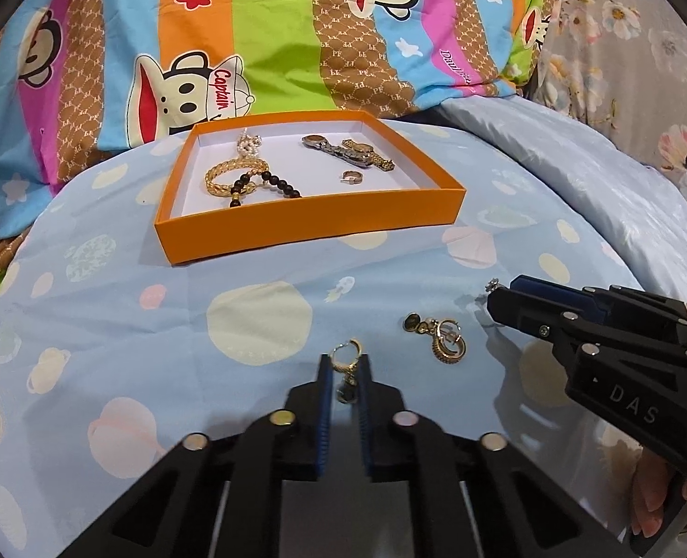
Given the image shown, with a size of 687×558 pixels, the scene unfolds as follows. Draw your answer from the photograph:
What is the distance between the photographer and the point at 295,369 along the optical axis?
0.124m

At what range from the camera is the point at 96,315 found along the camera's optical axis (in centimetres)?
12.7

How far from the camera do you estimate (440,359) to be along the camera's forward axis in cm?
13.2

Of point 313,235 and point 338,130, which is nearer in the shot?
point 313,235

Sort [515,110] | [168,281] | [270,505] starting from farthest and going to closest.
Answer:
1. [515,110]
2. [168,281]
3. [270,505]

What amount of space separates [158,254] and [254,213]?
0.257ft

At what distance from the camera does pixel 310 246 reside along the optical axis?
17.7 centimetres

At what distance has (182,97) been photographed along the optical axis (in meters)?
0.320

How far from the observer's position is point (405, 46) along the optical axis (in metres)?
0.449

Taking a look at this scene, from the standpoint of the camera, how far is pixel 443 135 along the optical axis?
37.4 cm

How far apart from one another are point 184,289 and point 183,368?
5.0 centimetres

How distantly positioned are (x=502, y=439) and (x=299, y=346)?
96mm

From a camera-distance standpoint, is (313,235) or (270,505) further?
(313,235)

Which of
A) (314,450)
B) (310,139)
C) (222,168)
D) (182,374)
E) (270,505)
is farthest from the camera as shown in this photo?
(310,139)

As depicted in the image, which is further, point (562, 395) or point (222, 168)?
point (222, 168)

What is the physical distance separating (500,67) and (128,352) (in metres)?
0.944

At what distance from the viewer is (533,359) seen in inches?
5.26

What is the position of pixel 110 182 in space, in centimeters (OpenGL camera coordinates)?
(-25.9, 11.0, -22.9)

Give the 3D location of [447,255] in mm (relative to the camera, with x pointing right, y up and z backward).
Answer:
(70, 16, -185)

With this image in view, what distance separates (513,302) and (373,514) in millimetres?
114

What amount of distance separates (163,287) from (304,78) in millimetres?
443

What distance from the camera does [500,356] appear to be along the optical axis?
0.441ft

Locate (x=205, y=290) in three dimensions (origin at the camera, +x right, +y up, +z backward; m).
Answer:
(-0.077, -0.006, -0.149)
